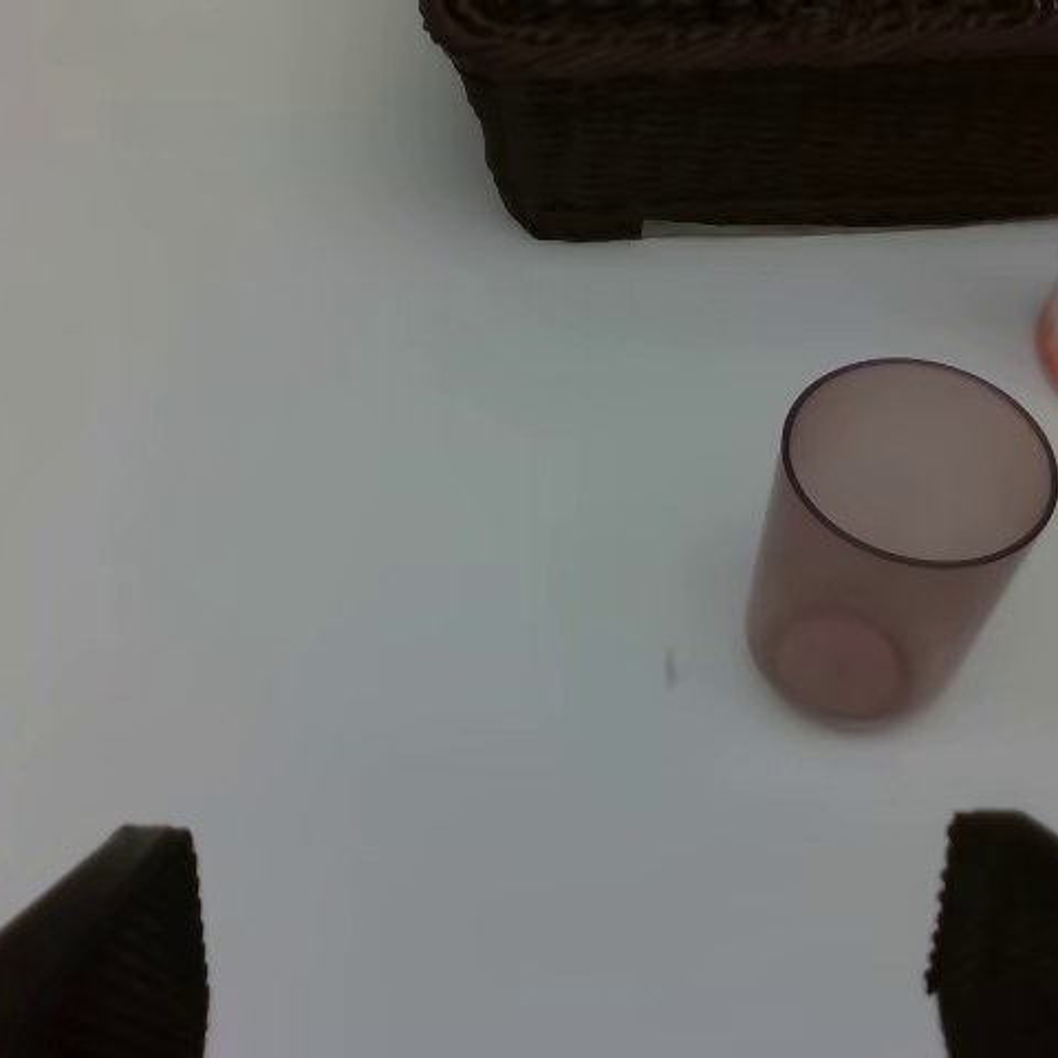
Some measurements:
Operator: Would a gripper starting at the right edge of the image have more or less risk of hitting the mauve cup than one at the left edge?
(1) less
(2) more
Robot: 2
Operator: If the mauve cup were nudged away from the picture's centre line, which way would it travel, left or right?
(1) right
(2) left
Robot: 1
